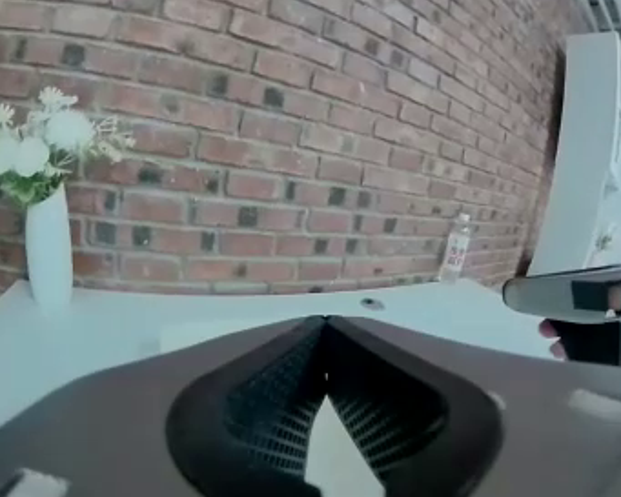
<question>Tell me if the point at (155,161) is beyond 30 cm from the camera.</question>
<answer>Yes.</answer>
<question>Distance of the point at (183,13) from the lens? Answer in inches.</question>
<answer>Approximately 13.4 in.</answer>
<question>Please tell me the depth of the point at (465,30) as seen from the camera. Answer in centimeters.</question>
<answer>Approximately 57.5 cm.</answer>
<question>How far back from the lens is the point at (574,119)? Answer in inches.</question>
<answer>Approximately 32.8 in.</answer>
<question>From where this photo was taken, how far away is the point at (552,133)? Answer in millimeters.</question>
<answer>Approximately 995 mm.</answer>
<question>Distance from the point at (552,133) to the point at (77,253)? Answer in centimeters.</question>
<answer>Approximately 181.2 cm.</answer>
